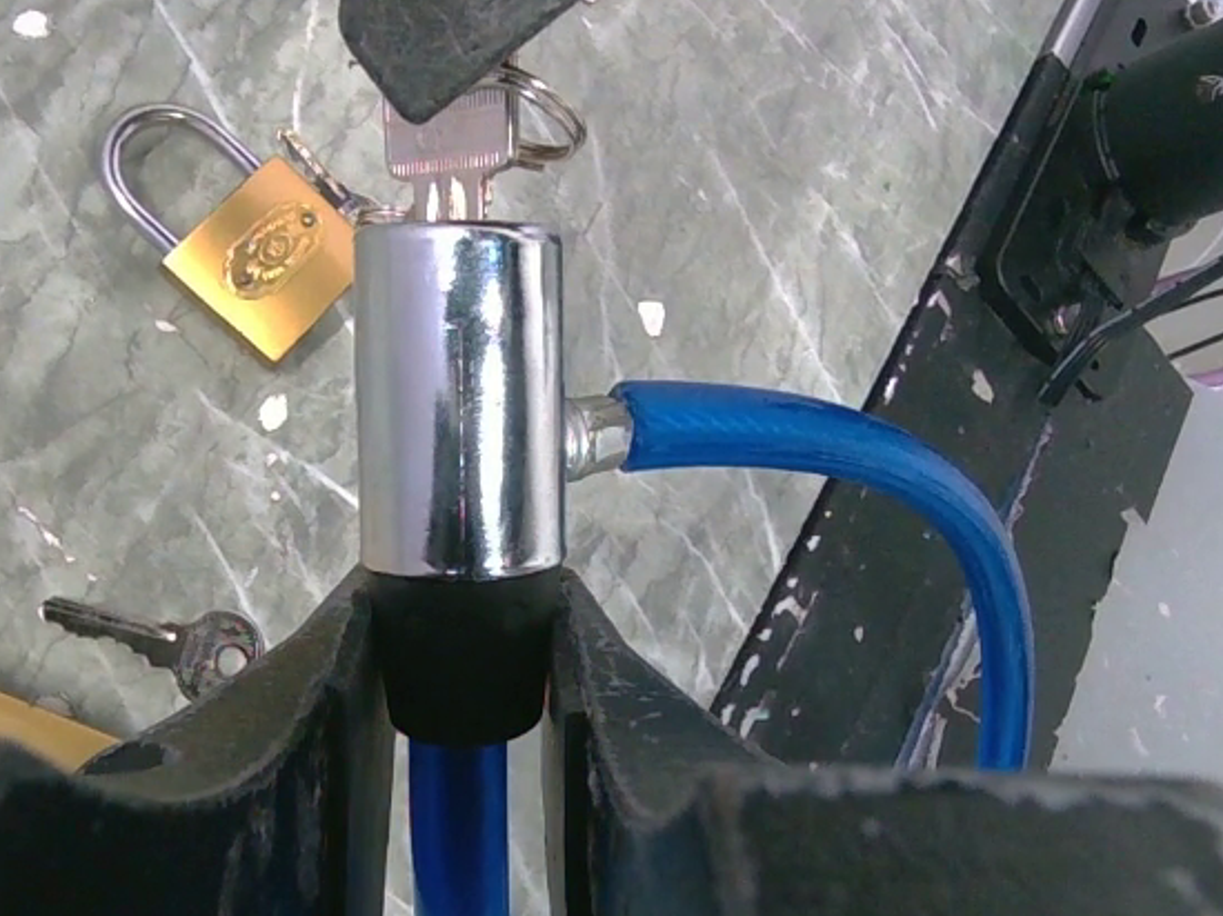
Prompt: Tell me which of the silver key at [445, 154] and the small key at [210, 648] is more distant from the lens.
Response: small key

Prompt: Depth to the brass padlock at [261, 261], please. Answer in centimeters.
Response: 20.2

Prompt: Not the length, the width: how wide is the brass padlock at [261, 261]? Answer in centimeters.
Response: 5.8

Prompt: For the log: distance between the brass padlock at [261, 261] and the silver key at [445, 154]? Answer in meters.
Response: 0.102

